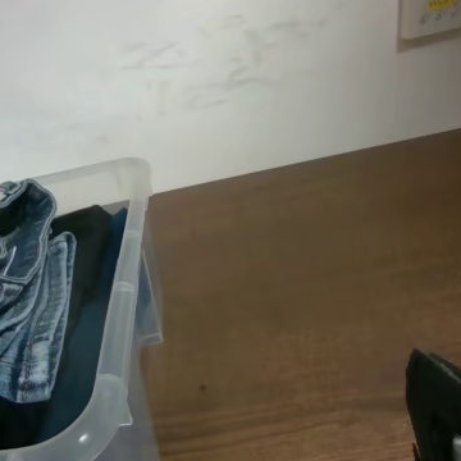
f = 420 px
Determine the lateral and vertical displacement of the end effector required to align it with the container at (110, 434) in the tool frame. left by 23 mm, then down by 57 mm
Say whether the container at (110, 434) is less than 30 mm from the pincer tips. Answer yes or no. no
